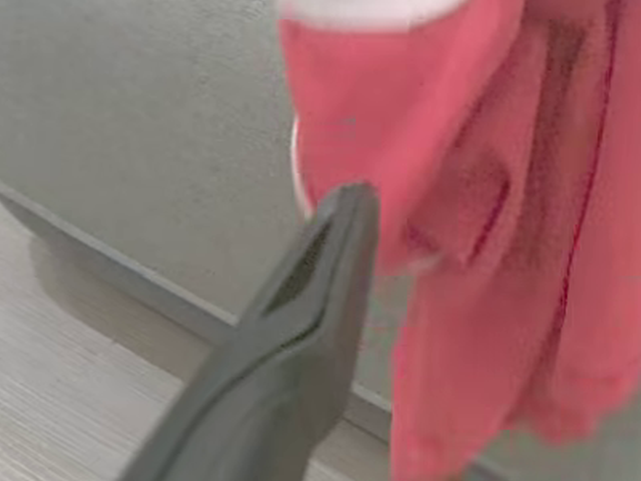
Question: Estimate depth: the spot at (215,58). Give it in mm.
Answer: The camera is separated from the spot at (215,58) by 460 mm.

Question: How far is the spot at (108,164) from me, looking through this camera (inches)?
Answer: The spot at (108,164) has a depth from the camera of 21.5 in.

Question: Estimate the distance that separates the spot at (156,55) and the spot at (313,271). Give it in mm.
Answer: The real-world distance between the spot at (156,55) and the spot at (313,271) is approximately 407 mm.

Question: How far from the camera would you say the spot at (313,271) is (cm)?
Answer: The spot at (313,271) has a depth from the camera of 9.9 cm.

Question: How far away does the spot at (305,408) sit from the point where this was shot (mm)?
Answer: The depth of the spot at (305,408) is 89 mm.

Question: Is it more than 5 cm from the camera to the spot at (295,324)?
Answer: Yes

